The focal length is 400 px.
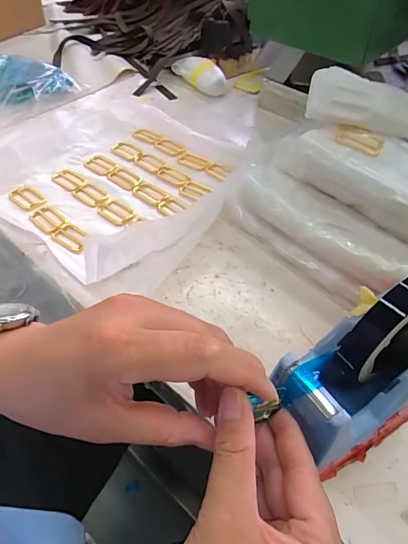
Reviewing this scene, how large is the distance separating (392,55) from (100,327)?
2.929 feet

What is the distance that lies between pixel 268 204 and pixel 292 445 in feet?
0.885

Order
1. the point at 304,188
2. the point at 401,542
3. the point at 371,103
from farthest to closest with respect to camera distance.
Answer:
1. the point at 304,188
2. the point at 371,103
3. the point at 401,542

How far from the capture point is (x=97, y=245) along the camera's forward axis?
0.389m

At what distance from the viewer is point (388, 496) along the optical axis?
0.295 metres

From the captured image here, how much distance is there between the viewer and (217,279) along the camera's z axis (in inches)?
17.06

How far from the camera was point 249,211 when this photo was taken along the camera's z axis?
46.3cm

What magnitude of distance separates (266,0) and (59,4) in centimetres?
82.9

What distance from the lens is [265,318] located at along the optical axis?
15.83 inches

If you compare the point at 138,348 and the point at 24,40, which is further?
the point at 24,40

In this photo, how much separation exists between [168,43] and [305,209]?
1.924 feet

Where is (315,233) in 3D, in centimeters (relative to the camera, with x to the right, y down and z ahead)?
(11.3, -3.9, 40.5)

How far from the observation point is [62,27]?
0.896m

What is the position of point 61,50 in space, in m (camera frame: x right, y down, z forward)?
(-0.290, -0.450, 0.809)

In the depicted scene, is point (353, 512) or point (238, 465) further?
point (353, 512)

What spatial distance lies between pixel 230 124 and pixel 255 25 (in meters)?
0.194

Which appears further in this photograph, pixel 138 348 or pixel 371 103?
pixel 371 103

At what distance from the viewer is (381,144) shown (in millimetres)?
398

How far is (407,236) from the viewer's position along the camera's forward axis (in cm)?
39.3

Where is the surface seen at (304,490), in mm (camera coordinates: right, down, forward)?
(55, 119, 216)

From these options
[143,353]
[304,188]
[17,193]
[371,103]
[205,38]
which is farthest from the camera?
[205,38]

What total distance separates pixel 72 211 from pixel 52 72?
34.2 cm

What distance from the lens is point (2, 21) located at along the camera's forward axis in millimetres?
1023
